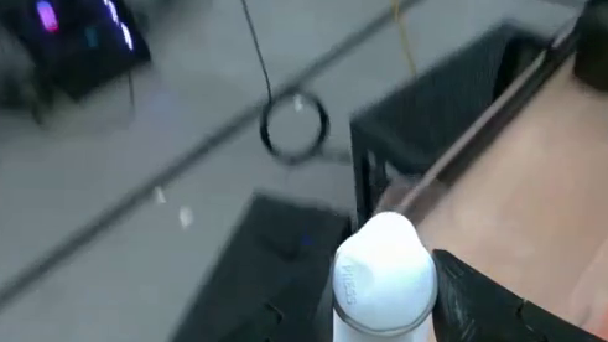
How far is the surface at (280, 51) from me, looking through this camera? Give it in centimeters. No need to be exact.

Approx. 228 centimeters

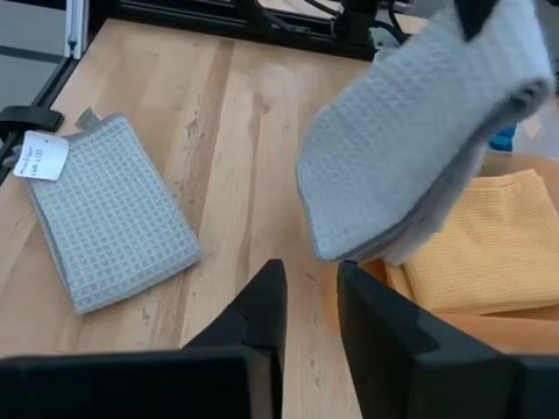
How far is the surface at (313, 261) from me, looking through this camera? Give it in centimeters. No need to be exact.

Approx. 35 centimeters

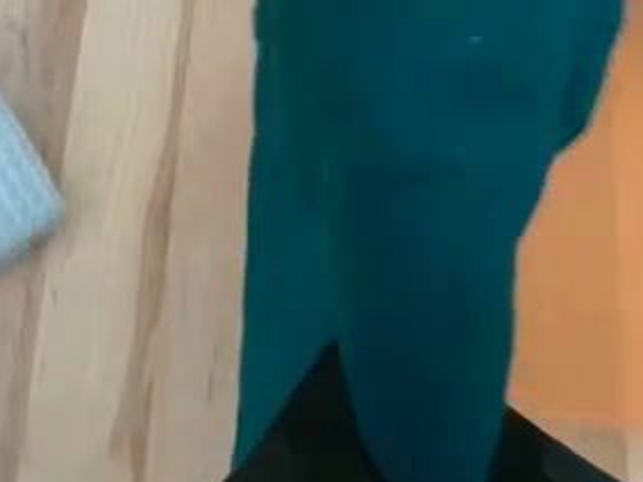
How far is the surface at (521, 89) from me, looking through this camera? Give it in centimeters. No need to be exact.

Approx. 7 centimeters

